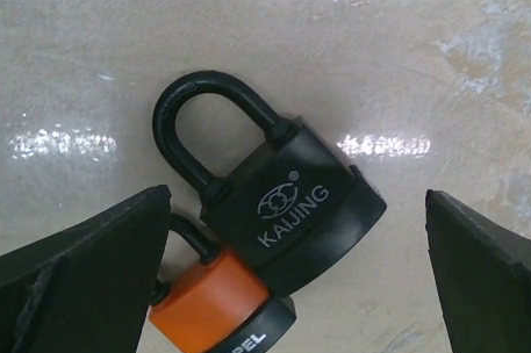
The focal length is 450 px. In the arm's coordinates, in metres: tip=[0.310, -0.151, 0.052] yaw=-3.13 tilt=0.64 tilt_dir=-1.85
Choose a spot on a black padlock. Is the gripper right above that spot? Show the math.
Black padlock: at (294, 207)
Where the gripper would land: (288, 181)
Gap right in the image ≈ 0.002 m
Gap up in the image ≈ -0.010 m
Image right, in the arm's axes = (cos(yaw), sin(yaw)) = (cos(-3.13), sin(-3.13)) = (-1.000, -0.012)
Image up, in the arm's axes = (-sin(yaw), cos(yaw)) = (0.012, -1.000)
Move = gap right * image right + gap up * image up = 0.002 * (-1.000, -0.012) + (-0.010) * (0.012, -1.000) = (-0.002, 0.010) m
Goal = tip + move = (0.310, -0.151) + (-0.002, 0.010) = (0.308, -0.141) m
Length of the move = sqrt((-0.002)^2 + 0.010^2) = 0.010 m
Lined up (within 0.02 m)? 0.010 < 0.02, so yes
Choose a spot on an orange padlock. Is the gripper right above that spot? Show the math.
Orange padlock: at (216, 311)
Where the gripper would land: (288, 181)
Gap right in the image ≈ -0.029 m
Gap up in the image ≈ -0.054 m
Image right, in the arm's axes = (cos(yaw), sin(yaw)) = (cos(-3.13), sin(-3.13)) = (-1.000, -0.012)
Image up, in the arm's axes = (-sin(yaw), cos(yaw)) = (0.012, -1.000)
Move = gap right * image right + gap up * image up = -0.029 * (-1.000, -0.012) + (-0.054) * (0.012, -1.000) = (0.028, 0.054) m
Goal = tip + move = (0.310, -0.151) + (0.028, 0.054) = (0.338, -0.097) m
Length of the move = sqrt(0.028^2 + 0.054^2) = 0.061 m
Lined up (within 0.02 m)? 0.061 >= 0.02, so no
